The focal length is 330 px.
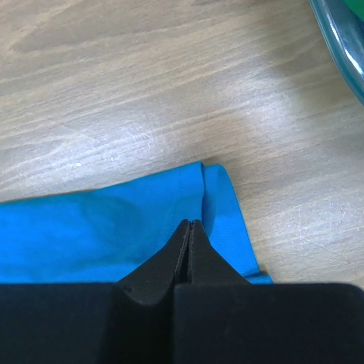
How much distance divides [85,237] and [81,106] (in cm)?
9.8

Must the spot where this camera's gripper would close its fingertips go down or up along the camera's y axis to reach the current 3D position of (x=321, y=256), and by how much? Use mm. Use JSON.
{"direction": "down", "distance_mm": 33}

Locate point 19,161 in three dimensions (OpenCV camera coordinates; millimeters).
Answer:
(-123, -16, 257)

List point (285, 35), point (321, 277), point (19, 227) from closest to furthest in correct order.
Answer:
1. point (285, 35)
2. point (321, 277)
3. point (19, 227)

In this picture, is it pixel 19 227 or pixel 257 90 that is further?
pixel 19 227

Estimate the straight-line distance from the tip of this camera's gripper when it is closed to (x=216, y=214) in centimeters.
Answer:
8.9

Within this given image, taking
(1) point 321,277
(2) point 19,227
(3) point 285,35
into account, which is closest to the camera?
(3) point 285,35

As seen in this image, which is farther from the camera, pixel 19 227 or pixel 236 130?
pixel 19 227

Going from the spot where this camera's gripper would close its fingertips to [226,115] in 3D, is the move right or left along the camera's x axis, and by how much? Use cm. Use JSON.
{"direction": "right", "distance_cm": 2.7}

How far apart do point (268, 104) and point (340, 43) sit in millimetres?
88

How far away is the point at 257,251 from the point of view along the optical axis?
242 millimetres

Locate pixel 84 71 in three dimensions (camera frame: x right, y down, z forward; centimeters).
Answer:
(-6.9, -7.9, 24.0)

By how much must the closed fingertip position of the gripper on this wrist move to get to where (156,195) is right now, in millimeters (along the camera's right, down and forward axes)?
(-23, -11, 94)

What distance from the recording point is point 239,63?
0.734 feet

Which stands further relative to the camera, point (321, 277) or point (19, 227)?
point (19, 227)

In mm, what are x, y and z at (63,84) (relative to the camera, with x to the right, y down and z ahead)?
(-85, -71, 243)

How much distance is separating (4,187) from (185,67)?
6.55 inches

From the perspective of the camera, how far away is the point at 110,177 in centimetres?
24.9

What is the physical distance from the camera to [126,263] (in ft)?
0.82

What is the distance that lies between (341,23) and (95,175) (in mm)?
186

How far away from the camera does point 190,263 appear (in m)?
0.09

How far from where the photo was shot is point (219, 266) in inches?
3.59

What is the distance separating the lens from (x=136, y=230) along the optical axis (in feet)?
0.81

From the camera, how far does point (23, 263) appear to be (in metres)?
0.26

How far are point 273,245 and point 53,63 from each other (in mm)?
207

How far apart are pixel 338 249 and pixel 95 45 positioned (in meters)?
0.23

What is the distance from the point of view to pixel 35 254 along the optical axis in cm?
26.2
